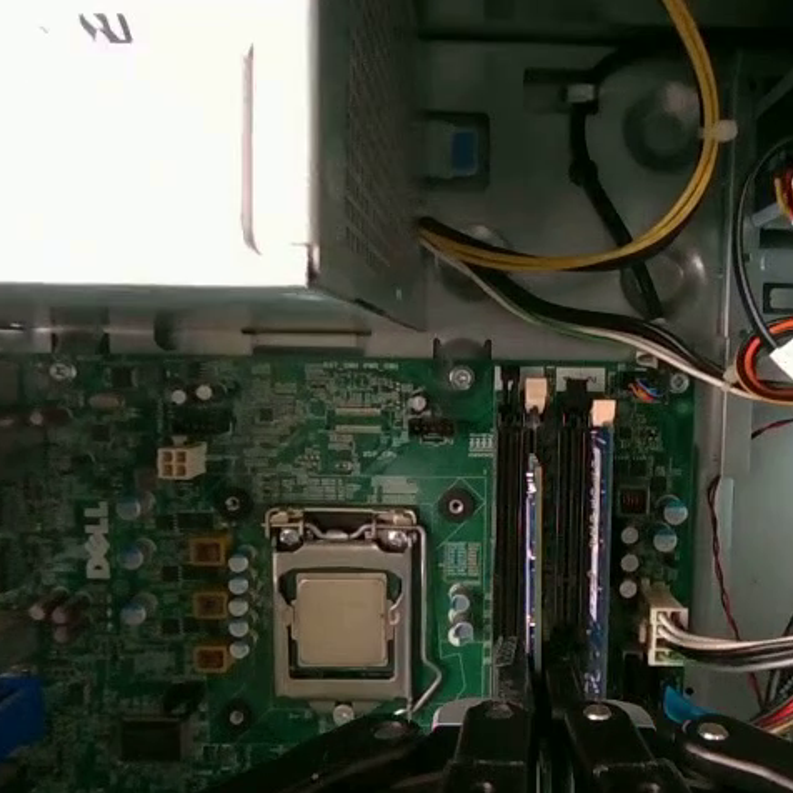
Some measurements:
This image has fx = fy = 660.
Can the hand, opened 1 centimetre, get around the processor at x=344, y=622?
No
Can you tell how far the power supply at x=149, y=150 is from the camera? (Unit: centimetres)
8 centimetres
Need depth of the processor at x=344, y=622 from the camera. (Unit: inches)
9 inches
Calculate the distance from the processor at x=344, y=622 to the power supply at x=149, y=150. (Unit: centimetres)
18 centimetres
